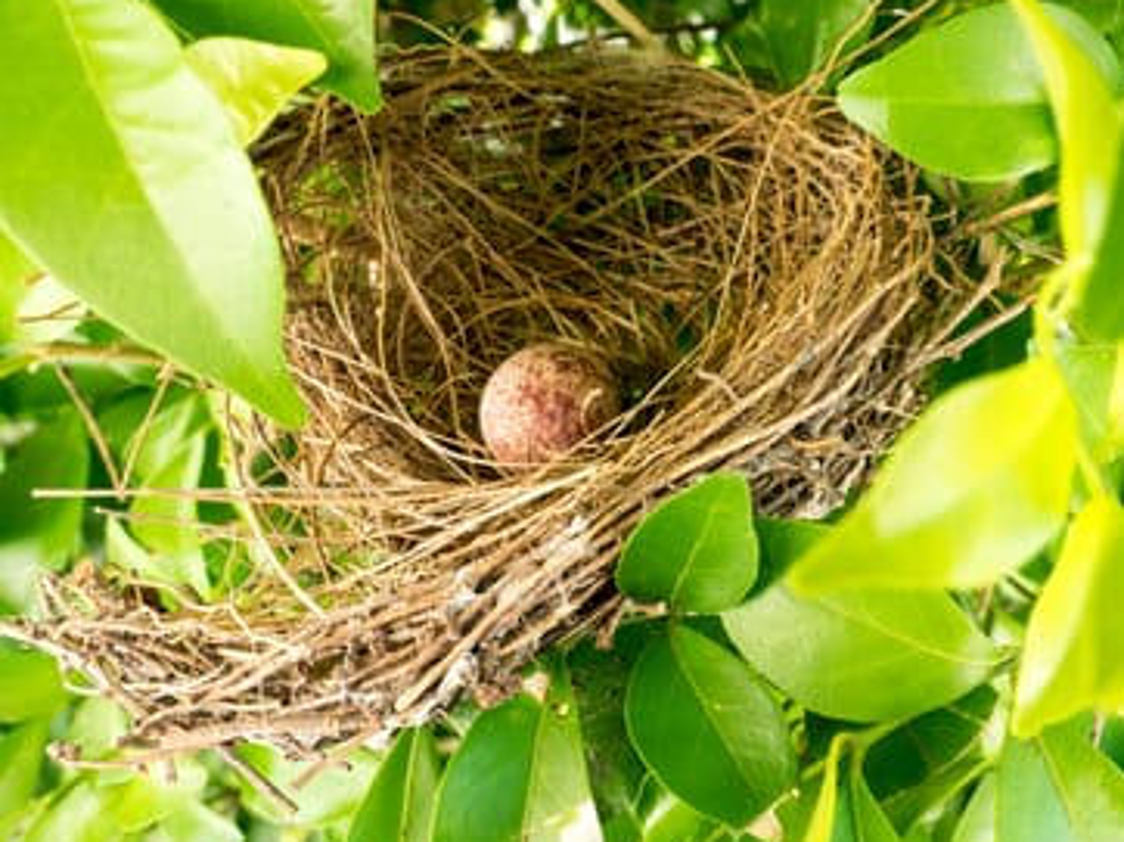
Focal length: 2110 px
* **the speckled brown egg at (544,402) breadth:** 1.6 cm
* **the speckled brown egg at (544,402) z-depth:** 30.9 cm
